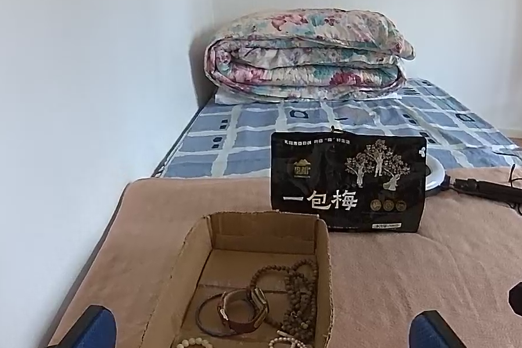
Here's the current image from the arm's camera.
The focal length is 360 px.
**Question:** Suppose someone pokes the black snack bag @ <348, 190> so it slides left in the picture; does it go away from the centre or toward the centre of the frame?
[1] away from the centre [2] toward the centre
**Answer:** [2] toward the centre

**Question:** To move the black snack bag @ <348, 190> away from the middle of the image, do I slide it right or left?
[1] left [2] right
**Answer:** [2] right

